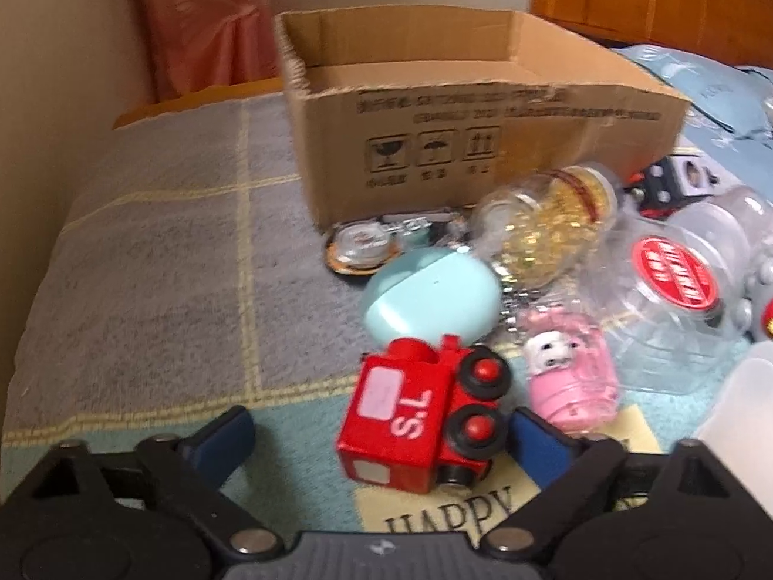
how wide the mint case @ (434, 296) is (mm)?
Around 57 mm, I'd say.
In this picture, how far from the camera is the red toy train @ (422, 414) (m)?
About 0.13 m from the camera.
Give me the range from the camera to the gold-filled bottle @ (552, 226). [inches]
It's 7 in away.
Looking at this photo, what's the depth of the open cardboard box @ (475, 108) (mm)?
Estimated at 188 mm.
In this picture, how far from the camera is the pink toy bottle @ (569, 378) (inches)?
About 6 in.
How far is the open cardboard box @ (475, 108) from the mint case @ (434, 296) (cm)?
Close to 9 cm.
